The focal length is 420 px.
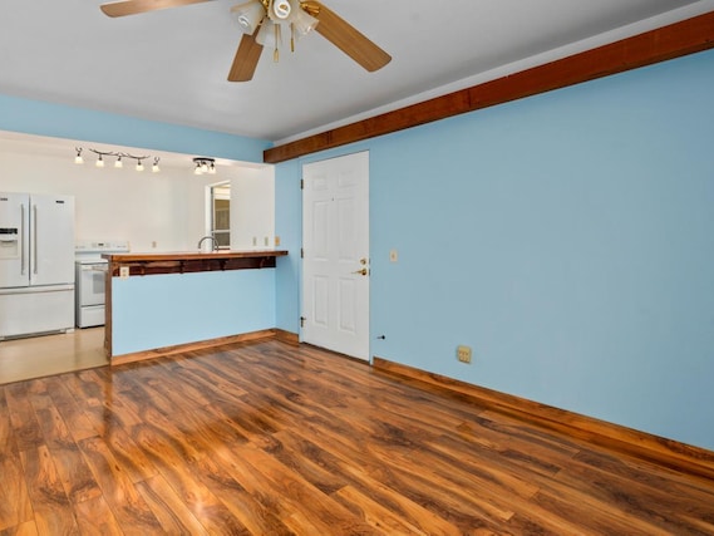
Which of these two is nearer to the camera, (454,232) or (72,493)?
(72,493)

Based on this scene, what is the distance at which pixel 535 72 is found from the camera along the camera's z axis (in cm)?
275

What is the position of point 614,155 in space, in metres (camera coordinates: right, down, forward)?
(1.59, -0.70, 2.57)

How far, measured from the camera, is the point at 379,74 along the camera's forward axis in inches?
126

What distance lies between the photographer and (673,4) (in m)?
2.25

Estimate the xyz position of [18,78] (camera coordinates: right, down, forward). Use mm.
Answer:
(-2594, -1453, 3309)

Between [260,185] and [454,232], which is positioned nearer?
[454,232]

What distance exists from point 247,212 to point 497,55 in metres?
4.18

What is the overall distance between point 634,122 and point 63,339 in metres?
6.35

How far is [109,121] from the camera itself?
4193 millimetres

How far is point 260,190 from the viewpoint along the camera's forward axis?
5.82 metres

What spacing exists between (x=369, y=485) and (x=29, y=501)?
163 centimetres

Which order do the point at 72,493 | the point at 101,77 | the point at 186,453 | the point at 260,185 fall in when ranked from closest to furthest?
the point at 72,493 → the point at 186,453 → the point at 101,77 → the point at 260,185

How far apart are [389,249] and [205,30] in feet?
7.48

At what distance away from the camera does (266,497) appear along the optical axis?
2.06 metres

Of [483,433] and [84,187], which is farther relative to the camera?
[84,187]

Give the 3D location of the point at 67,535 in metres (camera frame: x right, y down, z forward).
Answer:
(-1.22, 1.13, 1.82)

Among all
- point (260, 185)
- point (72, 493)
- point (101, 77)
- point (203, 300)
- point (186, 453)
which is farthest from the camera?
point (260, 185)

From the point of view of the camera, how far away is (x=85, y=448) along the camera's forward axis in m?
2.57

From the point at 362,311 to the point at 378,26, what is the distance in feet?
8.58

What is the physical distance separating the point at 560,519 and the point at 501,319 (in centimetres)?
150

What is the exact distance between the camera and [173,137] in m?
4.62

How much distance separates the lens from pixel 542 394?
115 inches
